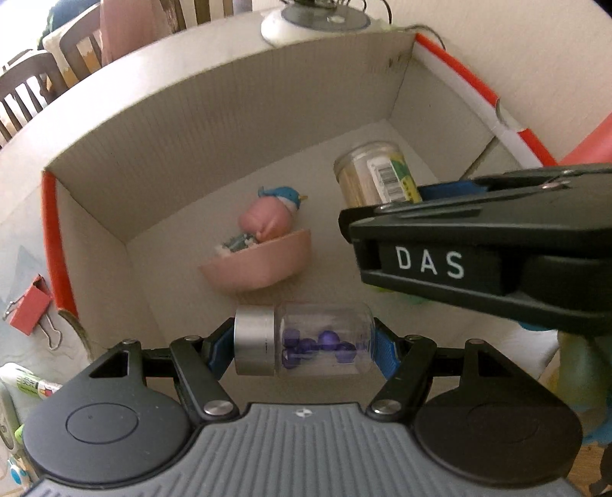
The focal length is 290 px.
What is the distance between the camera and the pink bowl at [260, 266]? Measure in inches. About 6.4 inches
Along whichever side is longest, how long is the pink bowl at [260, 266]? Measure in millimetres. About 66 millimetres
